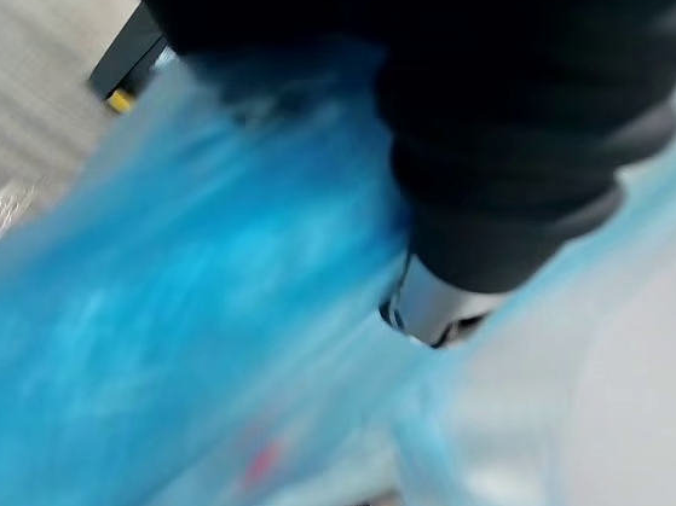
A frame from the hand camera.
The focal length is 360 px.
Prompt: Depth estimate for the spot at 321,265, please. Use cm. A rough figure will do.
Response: 12 centimetres

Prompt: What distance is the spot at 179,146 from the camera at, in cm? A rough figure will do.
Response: 10 centimetres

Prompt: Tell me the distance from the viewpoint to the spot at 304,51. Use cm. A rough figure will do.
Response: 8 centimetres

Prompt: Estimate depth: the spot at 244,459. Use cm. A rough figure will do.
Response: 19 centimetres

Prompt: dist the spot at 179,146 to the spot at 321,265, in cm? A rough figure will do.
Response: 5 centimetres

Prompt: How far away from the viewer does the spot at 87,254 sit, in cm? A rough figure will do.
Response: 10 centimetres

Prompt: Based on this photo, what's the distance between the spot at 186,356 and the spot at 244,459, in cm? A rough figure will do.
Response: 11 centimetres

